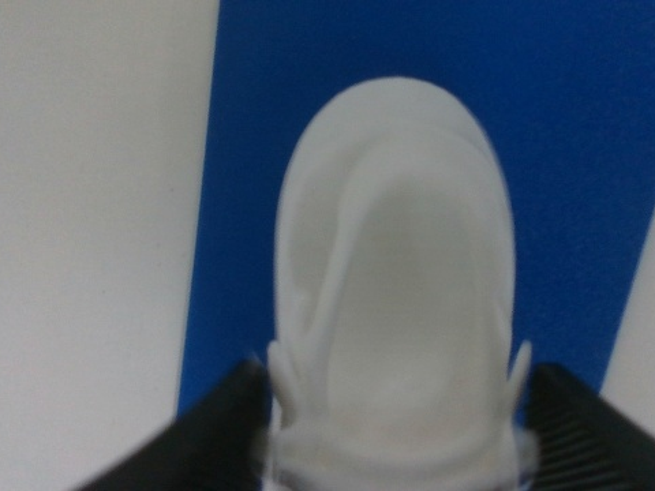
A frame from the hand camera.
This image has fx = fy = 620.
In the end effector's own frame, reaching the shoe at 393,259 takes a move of 0.1 cm to the right, 1.9 cm up and 2.9 cm forward.
